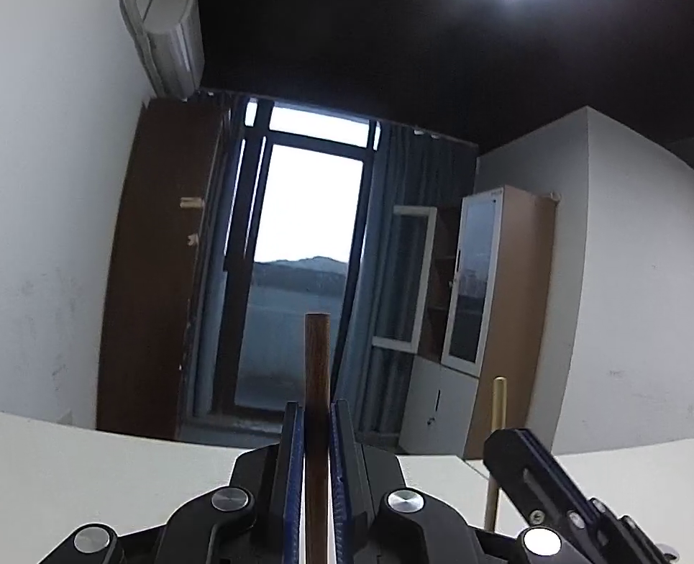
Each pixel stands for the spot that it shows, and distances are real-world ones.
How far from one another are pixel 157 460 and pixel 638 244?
103.01 inches

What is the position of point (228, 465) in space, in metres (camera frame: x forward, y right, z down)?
(0.720, -0.209, 0.326)

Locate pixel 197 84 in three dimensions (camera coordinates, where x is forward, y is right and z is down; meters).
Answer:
(2.385, -0.880, -1.212)

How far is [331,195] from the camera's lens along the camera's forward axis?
324.6cm

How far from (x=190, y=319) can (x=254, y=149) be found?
1.514 meters

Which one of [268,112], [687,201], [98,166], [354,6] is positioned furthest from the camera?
[268,112]

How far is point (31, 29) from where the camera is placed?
79.1 cm

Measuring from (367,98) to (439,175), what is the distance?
794mm

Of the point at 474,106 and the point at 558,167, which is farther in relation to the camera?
the point at 474,106

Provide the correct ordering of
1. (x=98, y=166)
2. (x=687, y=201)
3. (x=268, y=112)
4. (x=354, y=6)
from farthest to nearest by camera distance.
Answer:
1. (x=268, y=112)
2. (x=687, y=201)
3. (x=354, y=6)
4. (x=98, y=166)

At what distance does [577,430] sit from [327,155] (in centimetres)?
251.5

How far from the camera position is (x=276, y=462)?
0.093 meters

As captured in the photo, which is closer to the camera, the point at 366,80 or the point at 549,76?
the point at 549,76

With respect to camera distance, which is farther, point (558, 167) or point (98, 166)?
point (558, 167)

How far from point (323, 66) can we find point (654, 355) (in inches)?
108.41

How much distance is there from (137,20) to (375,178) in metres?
2.042

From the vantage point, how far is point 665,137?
2.318 m

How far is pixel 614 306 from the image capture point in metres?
2.152

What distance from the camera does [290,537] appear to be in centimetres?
7.3

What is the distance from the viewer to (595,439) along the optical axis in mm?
2135

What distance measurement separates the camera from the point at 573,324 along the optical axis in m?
2.120

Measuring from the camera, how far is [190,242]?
6.694 feet

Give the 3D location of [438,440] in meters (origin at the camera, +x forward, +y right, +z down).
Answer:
(2.461, 0.551, 0.926)
